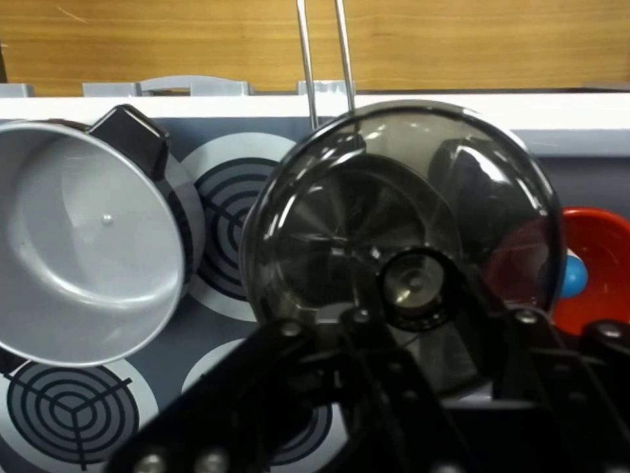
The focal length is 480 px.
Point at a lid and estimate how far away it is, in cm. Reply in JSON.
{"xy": [407, 178], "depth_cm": 16.7}
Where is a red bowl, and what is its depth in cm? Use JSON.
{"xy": [606, 240], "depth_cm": 30.7}
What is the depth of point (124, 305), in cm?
29.5
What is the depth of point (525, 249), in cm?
17.3
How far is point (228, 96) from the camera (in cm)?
26.1
